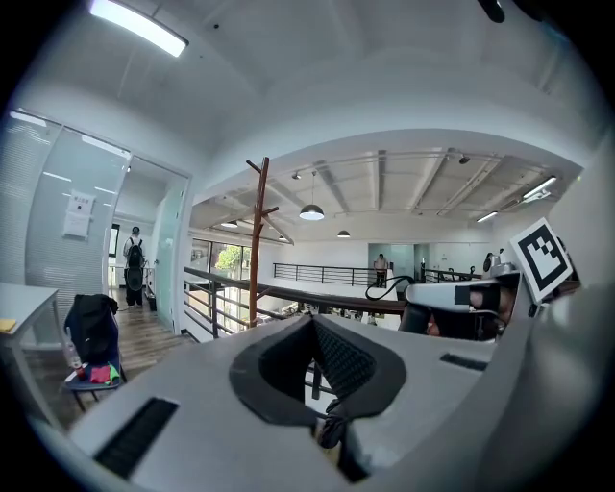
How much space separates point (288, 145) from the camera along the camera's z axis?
3.924ft

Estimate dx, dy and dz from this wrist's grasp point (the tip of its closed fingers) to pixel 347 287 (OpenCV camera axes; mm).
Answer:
(1659, 1731, 5741)

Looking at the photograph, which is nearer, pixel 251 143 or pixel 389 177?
pixel 251 143

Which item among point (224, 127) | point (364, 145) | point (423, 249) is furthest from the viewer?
point (423, 249)

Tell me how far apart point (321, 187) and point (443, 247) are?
19.398 feet

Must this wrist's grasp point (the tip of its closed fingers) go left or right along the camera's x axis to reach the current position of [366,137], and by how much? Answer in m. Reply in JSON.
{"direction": "right", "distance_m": 0.451}

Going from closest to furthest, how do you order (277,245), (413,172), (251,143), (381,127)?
(381,127), (251,143), (413,172), (277,245)

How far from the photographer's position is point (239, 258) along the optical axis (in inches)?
236.78

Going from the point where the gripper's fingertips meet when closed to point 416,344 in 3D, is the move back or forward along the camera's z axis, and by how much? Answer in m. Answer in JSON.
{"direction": "back", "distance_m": 0.054}

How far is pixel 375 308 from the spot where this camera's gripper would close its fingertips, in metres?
0.83

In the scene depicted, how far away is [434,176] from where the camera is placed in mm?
2880

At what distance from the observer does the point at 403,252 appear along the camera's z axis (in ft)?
18.45

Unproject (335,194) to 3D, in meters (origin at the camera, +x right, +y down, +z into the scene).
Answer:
(0.924, -1.678, 4.574)

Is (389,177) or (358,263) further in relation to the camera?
(358,263)

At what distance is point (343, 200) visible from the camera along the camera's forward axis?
5.09 m

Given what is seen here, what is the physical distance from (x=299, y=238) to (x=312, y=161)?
556.1 cm

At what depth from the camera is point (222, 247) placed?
532.2 centimetres

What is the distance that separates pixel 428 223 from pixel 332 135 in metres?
6.26

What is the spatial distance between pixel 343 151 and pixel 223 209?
15.648ft

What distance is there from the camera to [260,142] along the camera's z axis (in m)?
1.40

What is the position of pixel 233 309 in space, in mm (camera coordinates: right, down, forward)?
(-2869, 2515, 5027)

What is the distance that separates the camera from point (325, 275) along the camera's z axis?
631.1cm

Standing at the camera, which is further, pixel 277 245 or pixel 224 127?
pixel 277 245

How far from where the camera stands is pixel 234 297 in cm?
573.1

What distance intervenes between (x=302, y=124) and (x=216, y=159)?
151.5 cm

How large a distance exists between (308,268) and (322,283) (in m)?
0.95

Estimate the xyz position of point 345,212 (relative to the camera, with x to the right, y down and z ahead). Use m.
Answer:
(1.611, -1.398, 6.002)
